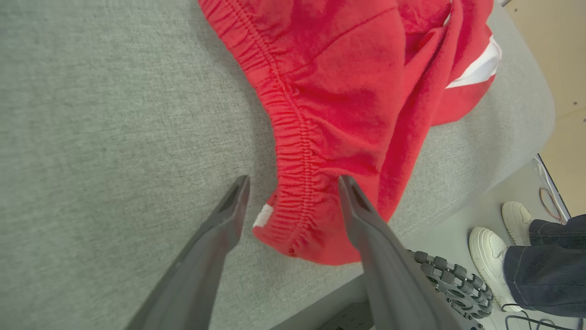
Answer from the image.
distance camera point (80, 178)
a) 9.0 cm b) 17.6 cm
a)
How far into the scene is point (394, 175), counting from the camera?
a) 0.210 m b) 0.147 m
b)
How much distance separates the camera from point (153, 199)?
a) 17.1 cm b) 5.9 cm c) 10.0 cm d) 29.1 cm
c)
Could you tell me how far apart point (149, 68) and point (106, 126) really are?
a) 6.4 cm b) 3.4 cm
b)
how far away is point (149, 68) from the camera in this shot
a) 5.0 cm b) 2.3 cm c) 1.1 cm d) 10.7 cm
d)
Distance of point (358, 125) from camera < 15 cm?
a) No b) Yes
b)
